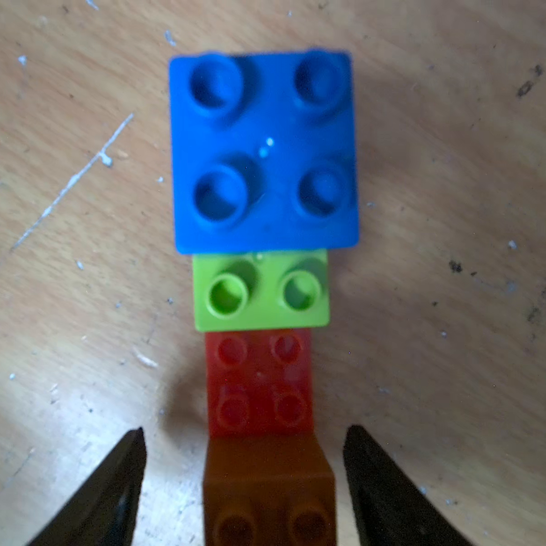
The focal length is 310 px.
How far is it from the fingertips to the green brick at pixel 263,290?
0.052 metres
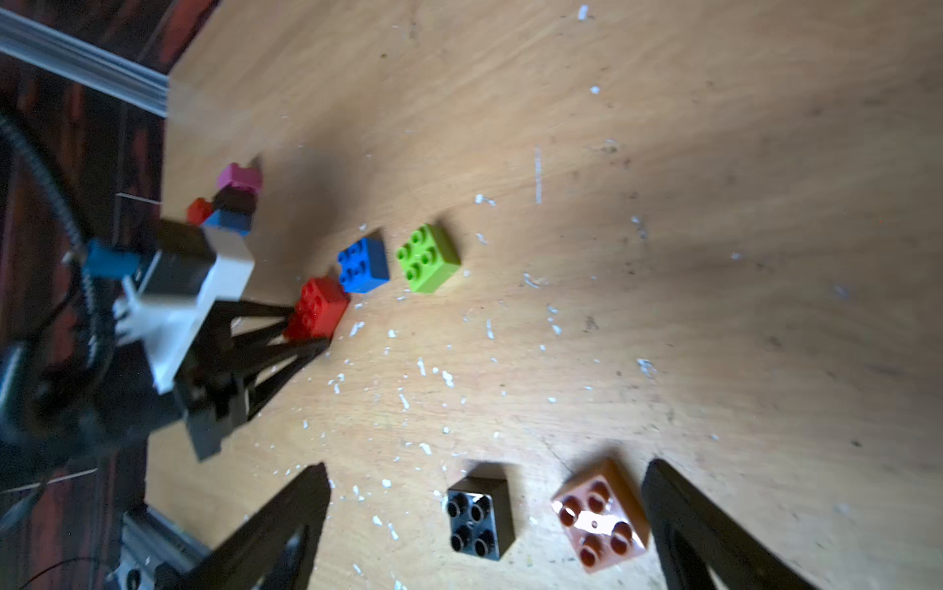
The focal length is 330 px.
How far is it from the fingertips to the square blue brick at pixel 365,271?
0.186 metres
